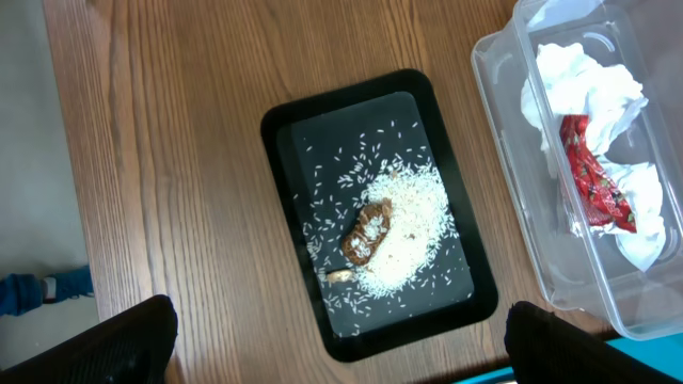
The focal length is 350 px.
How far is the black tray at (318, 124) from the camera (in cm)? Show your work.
Actual size ≈ 28.7 cm
Edge pixels: (340, 89), (416, 339)
Apparent size = √((416 - 340)² + (339 - 89)²) = 261 px
Depth = focal length · actual size / apparent size = 350 · 28.7 / 261 = 38.5 cm
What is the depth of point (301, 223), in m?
0.390
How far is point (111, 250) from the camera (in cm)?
38.7
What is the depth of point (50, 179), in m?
1.204
